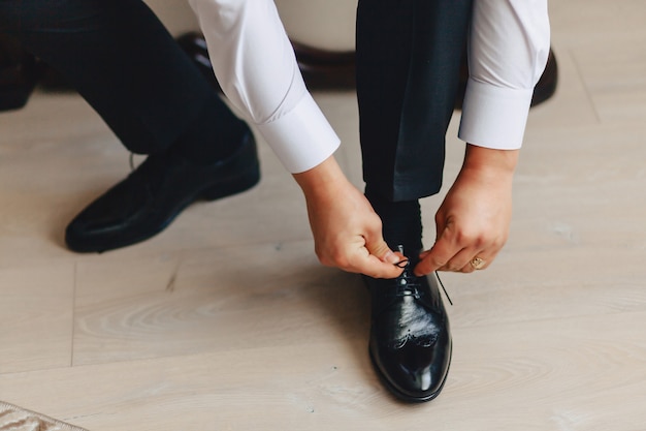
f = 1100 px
Of the black leather dress shoe @ column 158, row 197 and the shirt cuff @ column 300, row 136, the camera is closer to the shirt cuff.
The distance of the black leather dress shoe @ column 158, row 197 from the shirt cuff @ column 300, row 136 is about 0.38 m.
In the real scene, the point at column 141, row 344 and the point at column 136, row 319 are separated by 0.04 m, point to point.
Between the point at column 476, row 41 and the point at column 319, row 366, the distance is 0.46 m.
Comparing the point at column 136, row 319 and the point at column 476, row 41, the smaller distance from the camera belongs to the point at column 476, row 41.
